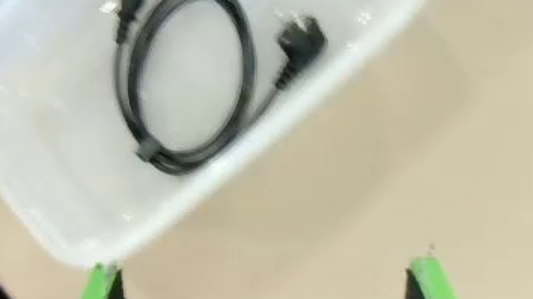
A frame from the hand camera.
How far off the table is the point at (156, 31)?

Around 2.7 cm.

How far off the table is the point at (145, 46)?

Around 3.0 cm.

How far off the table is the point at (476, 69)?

Around 0.0 cm.

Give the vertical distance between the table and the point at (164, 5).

Around 3.0 cm.

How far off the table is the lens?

Around 45.7 cm.

